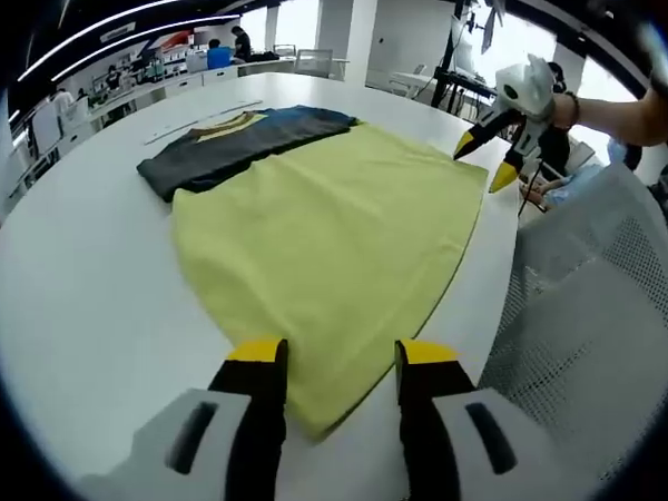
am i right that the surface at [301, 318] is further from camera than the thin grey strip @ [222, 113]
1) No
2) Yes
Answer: 1
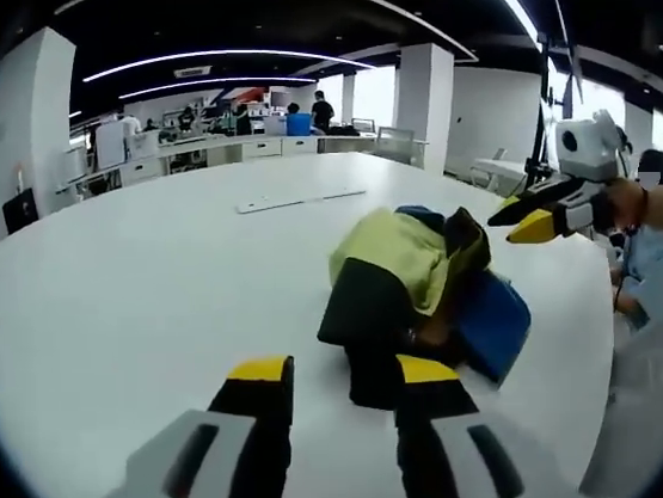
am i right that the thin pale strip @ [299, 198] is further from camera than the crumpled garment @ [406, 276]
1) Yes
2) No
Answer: 1
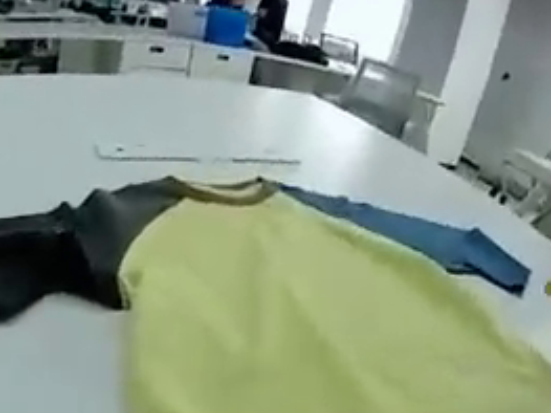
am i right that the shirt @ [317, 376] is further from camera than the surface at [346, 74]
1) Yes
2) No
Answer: 2
